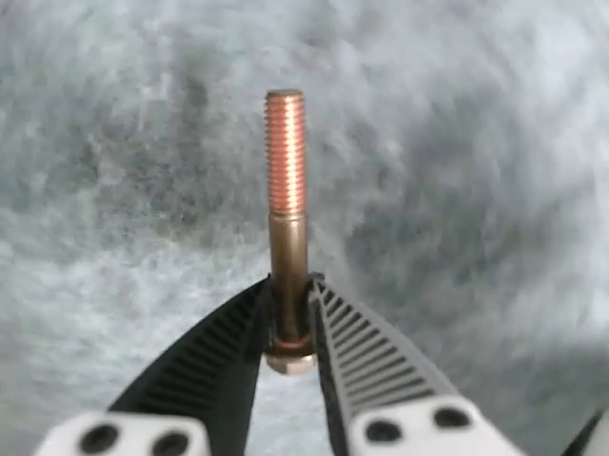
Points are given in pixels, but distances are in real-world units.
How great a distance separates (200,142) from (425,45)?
8.0 centimetres

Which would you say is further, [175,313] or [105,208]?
[175,313]

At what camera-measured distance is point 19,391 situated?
222mm

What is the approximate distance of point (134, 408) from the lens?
0.08 metres

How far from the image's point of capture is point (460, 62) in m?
0.13

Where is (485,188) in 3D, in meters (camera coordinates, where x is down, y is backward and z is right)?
(-0.014, -0.151, 0.063)

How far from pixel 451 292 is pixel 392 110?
8.0cm

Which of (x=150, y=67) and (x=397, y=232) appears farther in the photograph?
(x=397, y=232)

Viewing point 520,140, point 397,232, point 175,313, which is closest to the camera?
point 520,140

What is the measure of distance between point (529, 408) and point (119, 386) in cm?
20.0

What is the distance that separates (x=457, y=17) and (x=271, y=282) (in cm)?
9.4

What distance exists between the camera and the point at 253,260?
6.79 inches

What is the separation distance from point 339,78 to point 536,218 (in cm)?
8.8

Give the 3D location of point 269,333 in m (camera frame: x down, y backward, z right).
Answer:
(0.030, -0.119, -0.010)

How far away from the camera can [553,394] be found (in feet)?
0.66

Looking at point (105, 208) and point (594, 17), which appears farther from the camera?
point (105, 208)

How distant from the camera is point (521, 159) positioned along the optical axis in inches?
5.71

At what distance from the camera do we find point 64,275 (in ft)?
0.60

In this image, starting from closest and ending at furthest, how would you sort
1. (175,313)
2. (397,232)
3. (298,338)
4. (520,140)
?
1. (298,338)
2. (520,140)
3. (397,232)
4. (175,313)

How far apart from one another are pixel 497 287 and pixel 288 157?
0.372 ft

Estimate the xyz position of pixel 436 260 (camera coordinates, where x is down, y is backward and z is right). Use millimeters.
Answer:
(13, -168, 51)

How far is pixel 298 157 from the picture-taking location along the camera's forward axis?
10.5 centimetres

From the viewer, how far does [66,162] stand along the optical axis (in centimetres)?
15.6
